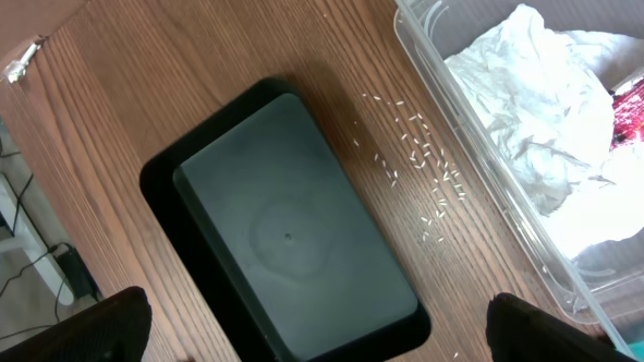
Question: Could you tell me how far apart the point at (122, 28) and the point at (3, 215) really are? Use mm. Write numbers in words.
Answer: one thousand seven hundred sixty-nine millimetres

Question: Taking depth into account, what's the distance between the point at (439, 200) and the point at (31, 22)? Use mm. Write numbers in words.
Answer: four hundred sixty millimetres

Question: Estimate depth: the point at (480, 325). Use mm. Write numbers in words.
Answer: three hundred thirty-three millimetres

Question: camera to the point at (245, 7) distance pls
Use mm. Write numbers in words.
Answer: three hundred forty-six millimetres

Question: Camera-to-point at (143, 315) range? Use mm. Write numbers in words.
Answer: ninety-two millimetres

